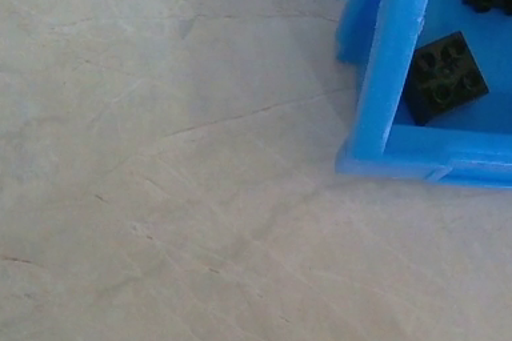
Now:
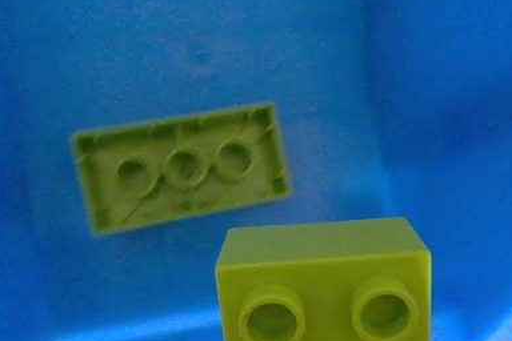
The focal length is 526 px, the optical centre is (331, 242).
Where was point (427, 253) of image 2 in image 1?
moved
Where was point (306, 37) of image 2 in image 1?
out of view
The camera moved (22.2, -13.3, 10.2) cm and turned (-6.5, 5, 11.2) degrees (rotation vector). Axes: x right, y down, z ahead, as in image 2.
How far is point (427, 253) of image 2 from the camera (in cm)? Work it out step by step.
Match in image 1: it moved, so can't triangulate
Depth: about 7.6 cm
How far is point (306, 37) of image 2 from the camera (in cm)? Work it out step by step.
Match in image 1: out of view, so can't triangulate
Depth: about 19.8 cm
